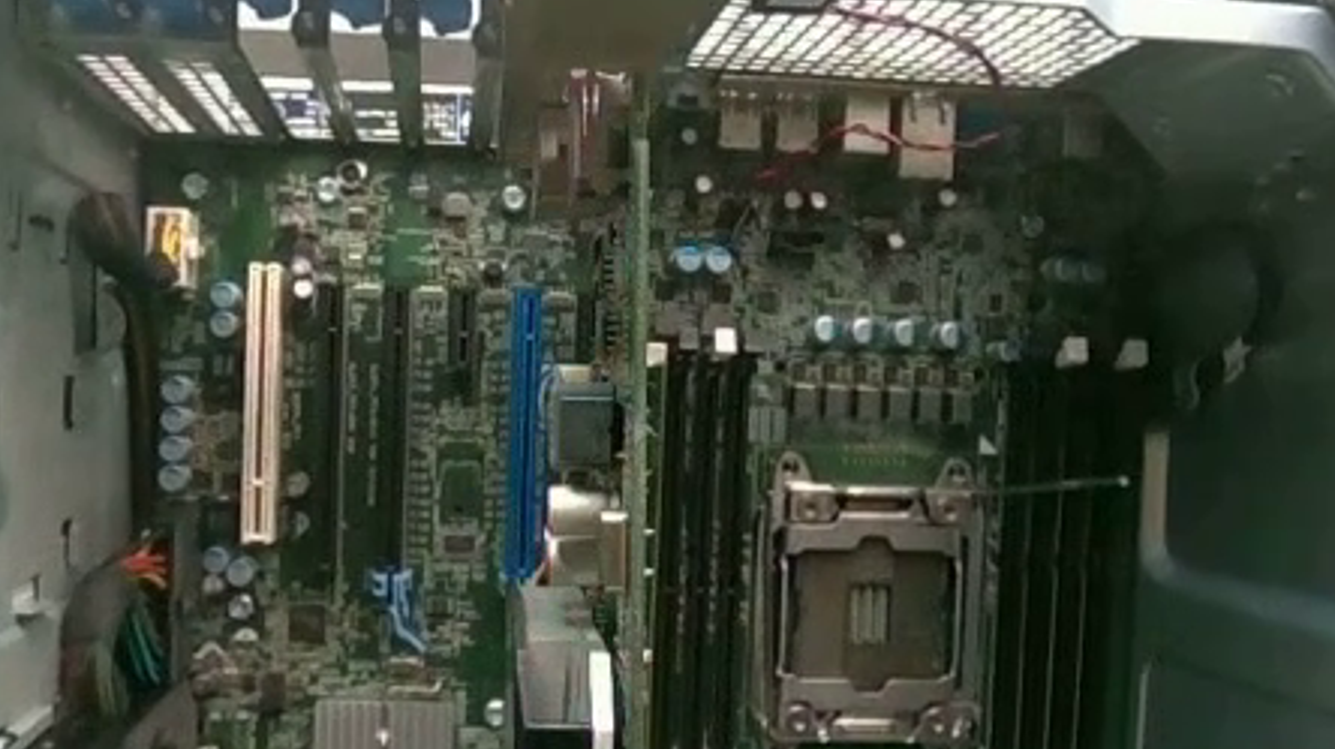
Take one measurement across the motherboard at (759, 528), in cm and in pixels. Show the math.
True size ~ 31.5 cm
Opposite edges: (164, 514), (1129, 538)
Size in the image = sqrt((1129 - 164)**2 + (538 - 514)**2) = 965 px
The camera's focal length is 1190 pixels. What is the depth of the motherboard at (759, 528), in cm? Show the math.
Depth = focal length * true size / size in the image = 1190 * 31.5 / 965 = 38.8 cm
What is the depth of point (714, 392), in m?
0.379
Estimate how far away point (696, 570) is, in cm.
38.1
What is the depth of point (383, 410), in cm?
37.7
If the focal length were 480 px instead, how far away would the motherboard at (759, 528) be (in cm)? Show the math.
Depth = focal length * true size / size in the image = 480 * 31.5 / 965 = 15.7 cm
